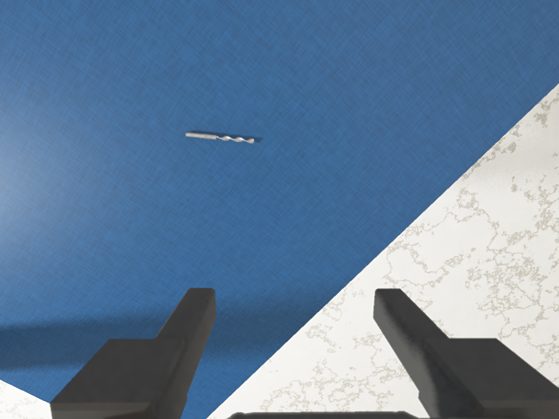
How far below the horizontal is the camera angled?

72°

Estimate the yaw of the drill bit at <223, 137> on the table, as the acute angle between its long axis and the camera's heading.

79°

